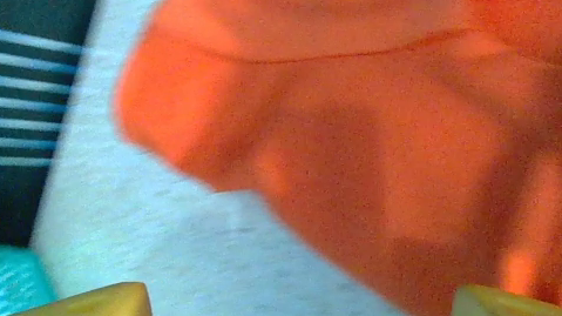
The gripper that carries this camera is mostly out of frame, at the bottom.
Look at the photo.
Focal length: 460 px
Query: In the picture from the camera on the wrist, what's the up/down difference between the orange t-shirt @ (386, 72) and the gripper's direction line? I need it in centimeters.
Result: 2.2 cm up
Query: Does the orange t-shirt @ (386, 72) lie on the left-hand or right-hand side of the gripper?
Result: Right
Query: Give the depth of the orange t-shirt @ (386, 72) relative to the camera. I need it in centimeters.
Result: About 15.8 cm
